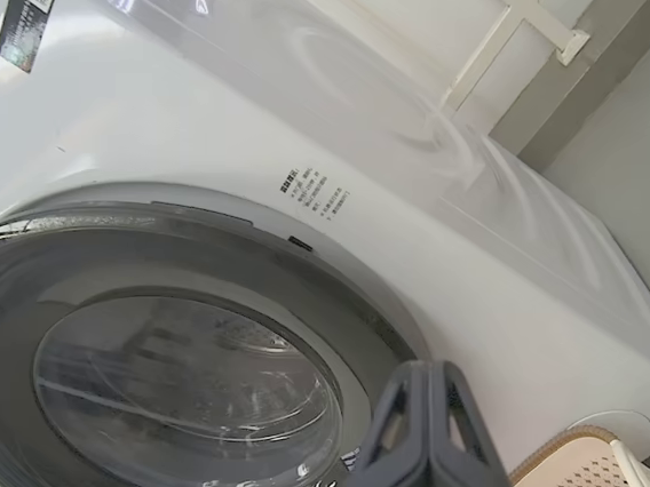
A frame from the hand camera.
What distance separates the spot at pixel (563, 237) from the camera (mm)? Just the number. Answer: 679
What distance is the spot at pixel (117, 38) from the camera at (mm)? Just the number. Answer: 436
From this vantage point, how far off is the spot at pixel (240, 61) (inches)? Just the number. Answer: 19.5
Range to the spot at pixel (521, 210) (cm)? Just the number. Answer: 64.9
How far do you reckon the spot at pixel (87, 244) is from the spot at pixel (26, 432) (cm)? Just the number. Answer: 27.8
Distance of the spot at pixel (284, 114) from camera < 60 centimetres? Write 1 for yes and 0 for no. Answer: 1
